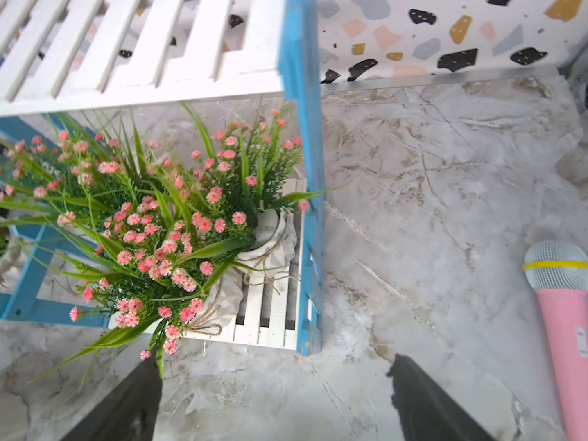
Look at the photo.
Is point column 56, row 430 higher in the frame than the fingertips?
no
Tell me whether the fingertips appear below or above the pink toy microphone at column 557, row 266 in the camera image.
below
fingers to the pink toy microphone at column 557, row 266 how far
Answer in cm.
33.0
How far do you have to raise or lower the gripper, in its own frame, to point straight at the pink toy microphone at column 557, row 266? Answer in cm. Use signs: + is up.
-7.7
